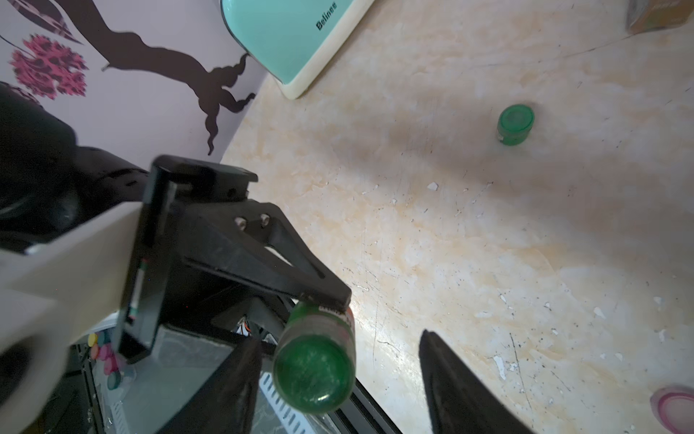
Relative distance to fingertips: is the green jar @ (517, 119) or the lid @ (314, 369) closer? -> It's the lid.
